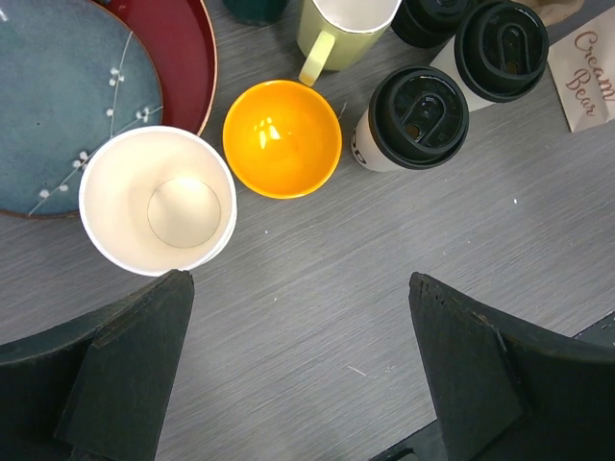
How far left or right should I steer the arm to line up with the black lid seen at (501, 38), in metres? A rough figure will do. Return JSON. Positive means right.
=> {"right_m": 0.17}
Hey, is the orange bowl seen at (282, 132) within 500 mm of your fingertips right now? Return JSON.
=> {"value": true}
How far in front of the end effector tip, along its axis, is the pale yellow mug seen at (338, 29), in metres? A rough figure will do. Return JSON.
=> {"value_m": 0.24}
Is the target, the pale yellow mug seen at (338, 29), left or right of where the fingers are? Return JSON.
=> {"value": "right"}
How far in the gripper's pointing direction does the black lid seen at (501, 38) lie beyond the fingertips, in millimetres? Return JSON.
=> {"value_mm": 249}
